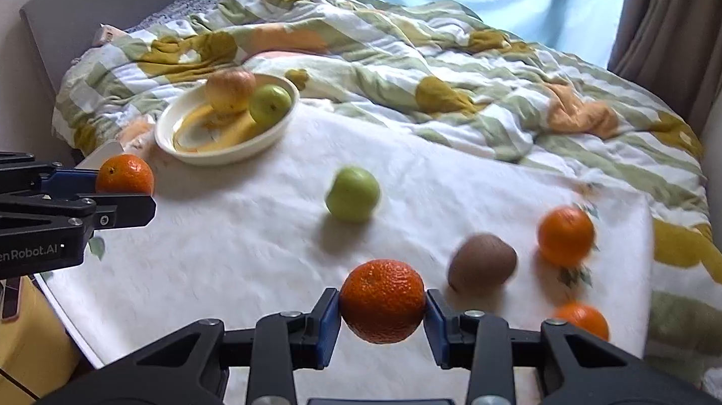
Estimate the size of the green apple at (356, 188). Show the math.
Actual size ≈ 5.1 cm
Edge pixels: (342, 220), (365, 170)
Size in pixels = √((365 - 342)² + (220 - 170)²) = 55 px
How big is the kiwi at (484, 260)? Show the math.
Actual size ≈ 5.5 cm
Edge pixels: (461, 293), (501, 239)
Size in pixels = √((501 - 461)² + (293 - 239)²) = 67 px
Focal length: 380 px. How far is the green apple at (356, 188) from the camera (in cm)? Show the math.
Distance = focal length × actual size / size in pixels = 380 × 5.1 / 55 = 35.2 cm
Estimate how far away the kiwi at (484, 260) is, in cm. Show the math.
Distance = focal length × actual size / size in pixels = 380 × 5.5 / 67 = 31.2 cm
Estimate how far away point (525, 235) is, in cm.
34.9
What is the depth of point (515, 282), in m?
0.314
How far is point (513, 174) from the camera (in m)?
0.418
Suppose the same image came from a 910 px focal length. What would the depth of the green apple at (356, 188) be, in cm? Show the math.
Distance = focal length × actual size / size in pixels = 910 × 5.1 / 55 = 84.4 cm
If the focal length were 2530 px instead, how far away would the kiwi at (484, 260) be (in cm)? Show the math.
Distance = focal length × actual size / size in pixels = 2530 × 5.5 / 67 = 207.7 cm
